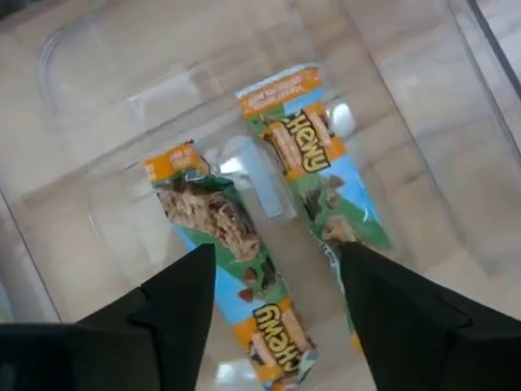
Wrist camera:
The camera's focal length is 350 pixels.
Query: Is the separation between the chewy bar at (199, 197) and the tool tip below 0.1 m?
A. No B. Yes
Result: B. Yes
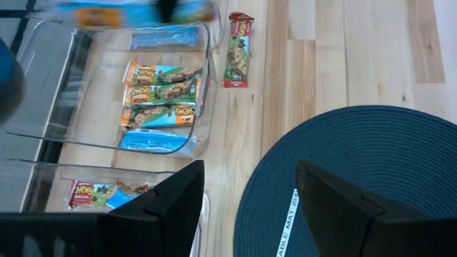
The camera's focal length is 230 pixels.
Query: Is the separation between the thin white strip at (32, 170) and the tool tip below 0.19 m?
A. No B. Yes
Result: A. No
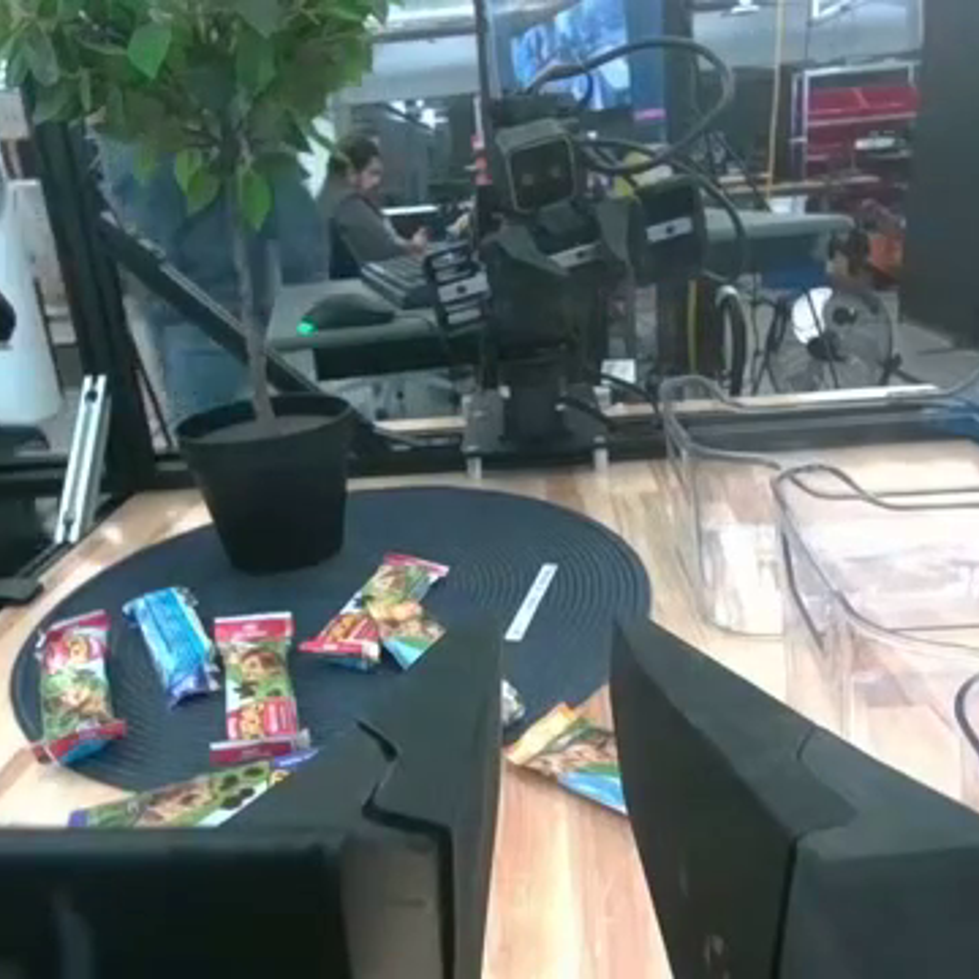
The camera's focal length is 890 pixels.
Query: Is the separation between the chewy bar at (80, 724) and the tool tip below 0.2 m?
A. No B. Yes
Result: A. No
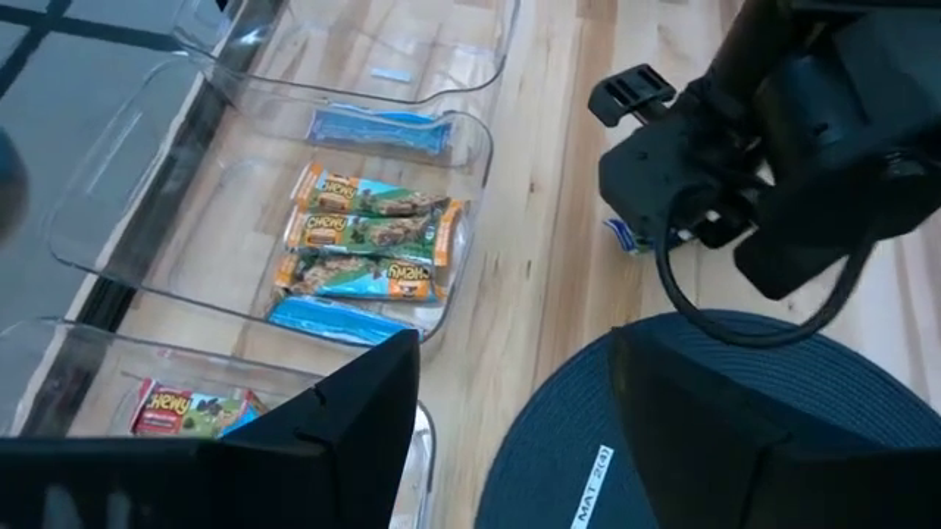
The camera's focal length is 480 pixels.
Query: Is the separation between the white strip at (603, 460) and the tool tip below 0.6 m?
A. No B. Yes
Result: B. Yes
